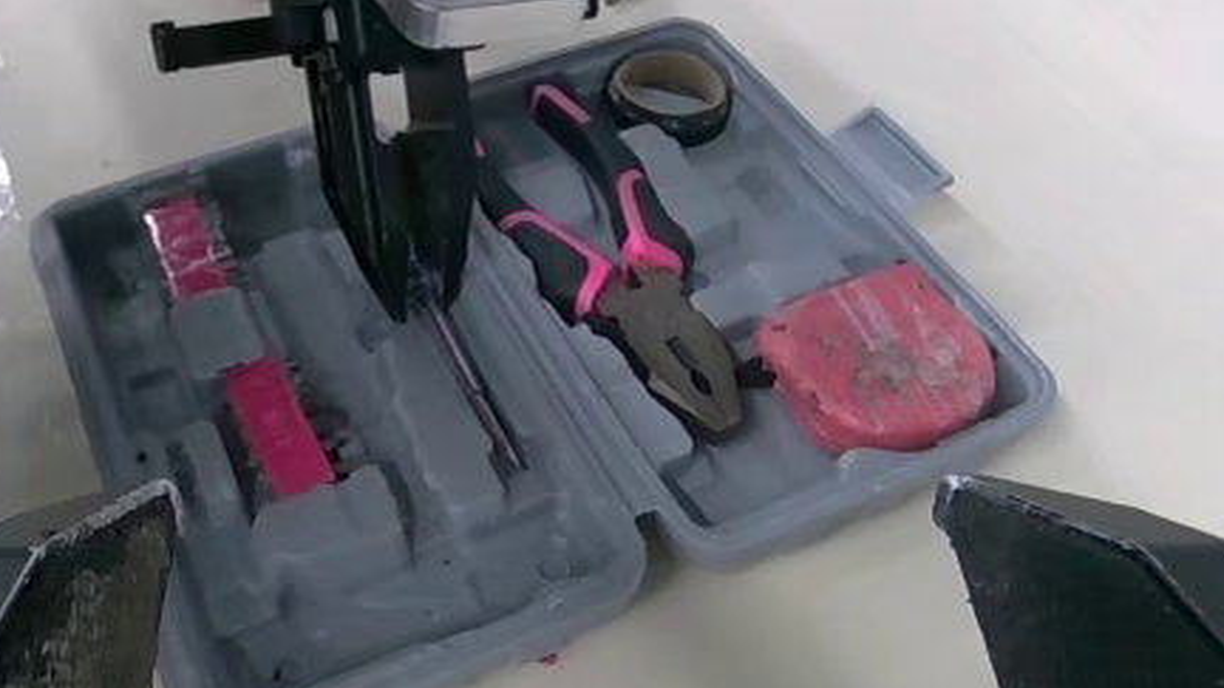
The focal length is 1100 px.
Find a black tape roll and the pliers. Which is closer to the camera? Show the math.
Black tape roll: at (653, 80), depth ≈ 38.0 cm
Pliers: at (627, 298), depth ≈ 31.7 cm
Comparison: 31.7 < 38.0
Answer: pliers
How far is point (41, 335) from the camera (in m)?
0.345
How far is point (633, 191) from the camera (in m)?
0.338
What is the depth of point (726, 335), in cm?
31.7
